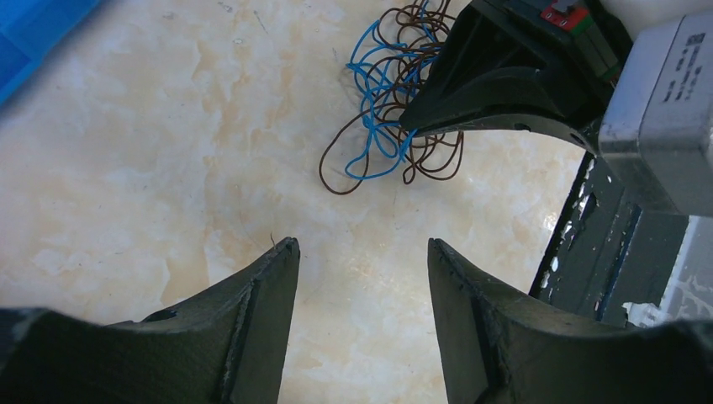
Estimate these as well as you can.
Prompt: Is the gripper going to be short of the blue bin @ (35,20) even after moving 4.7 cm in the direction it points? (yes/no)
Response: yes

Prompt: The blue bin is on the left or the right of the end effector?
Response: left

